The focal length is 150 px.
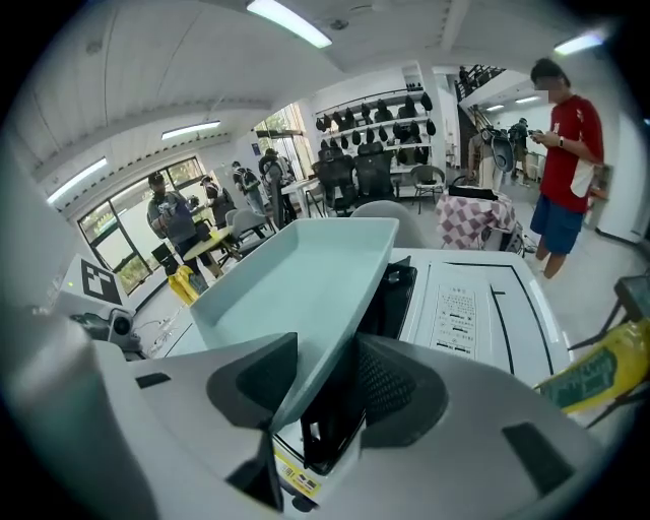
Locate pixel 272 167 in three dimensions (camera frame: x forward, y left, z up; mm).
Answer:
(1065, 414, 728)

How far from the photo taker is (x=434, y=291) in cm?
15.6

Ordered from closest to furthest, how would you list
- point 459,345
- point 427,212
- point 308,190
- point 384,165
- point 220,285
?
1. point 459,345
2. point 220,285
3. point 384,165
4. point 427,212
5. point 308,190

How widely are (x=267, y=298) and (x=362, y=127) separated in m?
3.05

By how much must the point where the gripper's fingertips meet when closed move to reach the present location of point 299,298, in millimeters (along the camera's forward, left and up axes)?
(54, 21, 12)

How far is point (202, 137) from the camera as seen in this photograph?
279.4 cm

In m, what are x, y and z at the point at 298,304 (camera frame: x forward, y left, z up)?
(0.156, 0.029, -0.047)

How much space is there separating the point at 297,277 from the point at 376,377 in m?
0.14

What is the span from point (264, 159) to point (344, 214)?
1567mm

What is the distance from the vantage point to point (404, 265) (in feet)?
0.60

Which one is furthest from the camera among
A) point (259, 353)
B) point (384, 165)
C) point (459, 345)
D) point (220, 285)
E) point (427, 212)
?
point (427, 212)

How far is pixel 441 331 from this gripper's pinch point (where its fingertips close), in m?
0.12

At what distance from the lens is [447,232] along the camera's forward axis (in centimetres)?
93.6

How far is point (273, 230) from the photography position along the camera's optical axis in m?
1.81

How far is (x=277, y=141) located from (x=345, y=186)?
3723 millimetres

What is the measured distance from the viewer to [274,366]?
0.242 feet

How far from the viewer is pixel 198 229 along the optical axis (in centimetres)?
127.1

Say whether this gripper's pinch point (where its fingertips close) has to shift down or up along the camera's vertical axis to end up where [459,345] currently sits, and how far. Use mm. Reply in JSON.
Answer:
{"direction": "down", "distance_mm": 26}

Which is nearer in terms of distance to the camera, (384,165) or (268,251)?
(268,251)

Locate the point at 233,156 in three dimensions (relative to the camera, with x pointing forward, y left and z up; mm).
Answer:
(3621, 2717, 3028)

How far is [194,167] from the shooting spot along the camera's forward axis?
3.07 m

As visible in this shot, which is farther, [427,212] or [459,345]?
[427,212]

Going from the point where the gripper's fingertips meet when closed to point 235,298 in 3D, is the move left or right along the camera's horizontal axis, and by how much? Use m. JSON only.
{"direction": "left", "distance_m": 0.108}

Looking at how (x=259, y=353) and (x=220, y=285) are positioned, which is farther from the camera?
(x=220, y=285)

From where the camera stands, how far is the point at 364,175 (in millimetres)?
1950

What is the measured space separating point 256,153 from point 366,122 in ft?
12.13

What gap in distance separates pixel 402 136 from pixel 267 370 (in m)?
3.08
